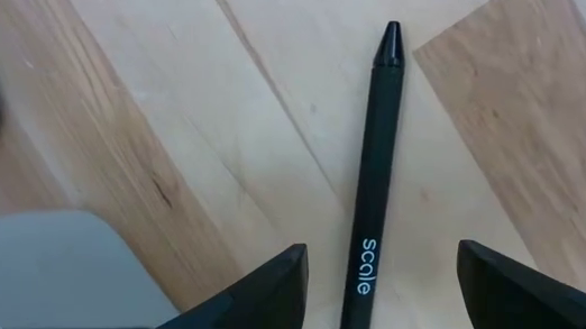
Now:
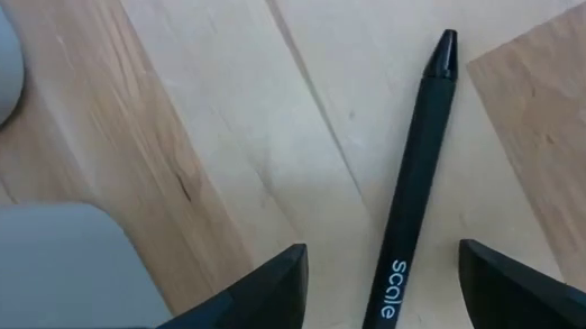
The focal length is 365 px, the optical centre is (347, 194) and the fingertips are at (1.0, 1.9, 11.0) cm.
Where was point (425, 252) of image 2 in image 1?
[393, 226]
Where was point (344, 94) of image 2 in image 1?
[303, 90]
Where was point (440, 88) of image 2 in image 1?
[390, 75]
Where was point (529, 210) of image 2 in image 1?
[483, 180]
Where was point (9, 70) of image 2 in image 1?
out of view
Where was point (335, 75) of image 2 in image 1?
[293, 73]
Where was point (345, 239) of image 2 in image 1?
[318, 226]
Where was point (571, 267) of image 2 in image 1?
[528, 230]
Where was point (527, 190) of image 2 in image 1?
[479, 161]
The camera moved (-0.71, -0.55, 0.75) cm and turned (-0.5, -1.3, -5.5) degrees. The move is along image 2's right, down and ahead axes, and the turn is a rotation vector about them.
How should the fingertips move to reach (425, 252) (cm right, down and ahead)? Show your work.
Match in image 1: (393, 226)
Lens distortion: small
Without the rotation = (393, 226) rotated by (0.5, 1.3, 5.5) degrees = (398, 228)
Disparity in x = 398 - 425 = -27 px
Pixels from centre = 398 - 347 = 51 px
Depth = (focal length * move right - pixels from centre * move ahead) / disparity = (365 * (-0.71) - 51 * 0.75) / (-27) = (-259.15 - 38.25) / (-27) = -297.4 / (-27) = 11.0 cm
Right of the camera = (x - centre x) * depth / focal length = (425 - 347) * 11.0 / 365 = 2.4 cm
Down from the camera = (y - centre y) * depth / focal length = (252 - 194) * 11.0 / 365 = 1.7 cm
From the fingertips = (right, down, depth) - fingertips = (2.4, 1.7, 11.0) - (1.0, 1.9, 11.0) = (1.4, -0.2, 0.0) cm
Would closing now pinch that exact spot? yes
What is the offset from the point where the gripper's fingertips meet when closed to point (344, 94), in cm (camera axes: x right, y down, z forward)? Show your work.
Match in image 1: (303, 90)
Lens distortion: small
Without the rotation = (303, 90) rotated by (0.5, 1.3, 5.5) degrees = (322, 83)
Disparity in x = 322 - 344 = -22 px
Pixels from centre = 322 - 347 = -25 px
Depth = (focal length * move right - pixels from centre * move ahead) / disparity = (365 * (-0.71) - (-25) * 0.75) / (-22) = (-259.15 - (-18.75)) / (-22) = -240.4 / (-22) = 10.9 cm
Right of the camera = (x - centre x) * depth / focal length = (344 - 347) * 10.9 / 365 = -0.1 cm
Down from the camera = (y - centre y) * depth / focal length = (94 - 194) * 10.9 / 365 = -3.0 cm
From the fingertips = (right, down, depth) - fingertips = (-0.1, -3.0, 10.9) - (1.0, 1.9, 11.0) = (-1.1, -4.9, -0.1) cm
Would closing now pinch that exact spot? no
